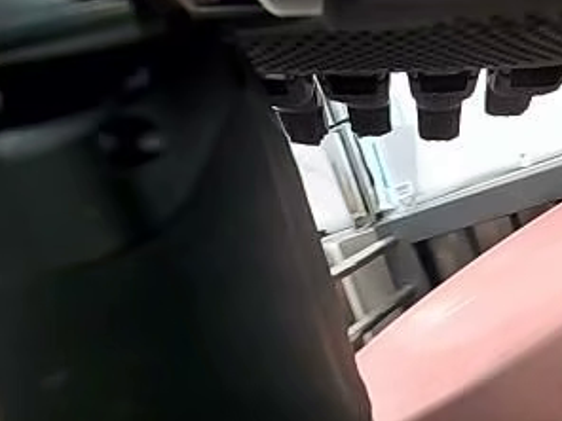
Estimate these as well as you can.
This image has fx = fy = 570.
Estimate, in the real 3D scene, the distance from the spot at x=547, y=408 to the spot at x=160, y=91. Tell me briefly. distance from the spot at x=547, y=408 to the spot at x=160, y=91 is roughly 10.1 cm
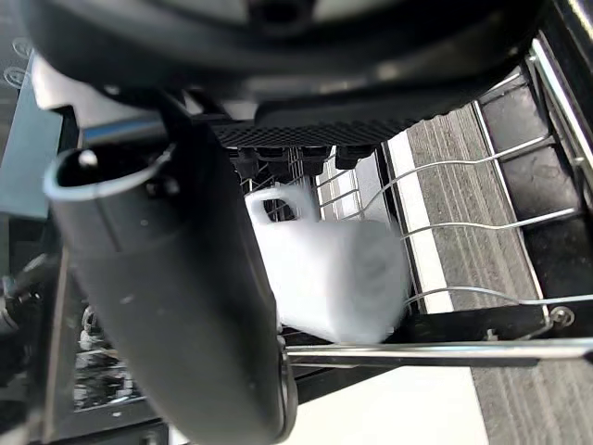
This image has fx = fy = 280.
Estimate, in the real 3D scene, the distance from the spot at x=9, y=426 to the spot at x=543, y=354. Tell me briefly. distance from the spot at x=9, y=426 to the spot at x=543, y=354 is roughly 24.4 cm
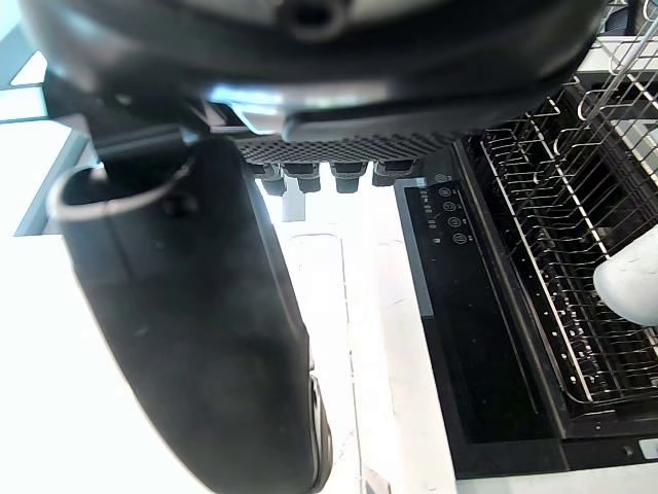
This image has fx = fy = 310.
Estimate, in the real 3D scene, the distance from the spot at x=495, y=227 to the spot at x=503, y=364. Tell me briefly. distance from the spot at x=495, y=227 to the spot at x=503, y=364 is roughly 16.9 cm
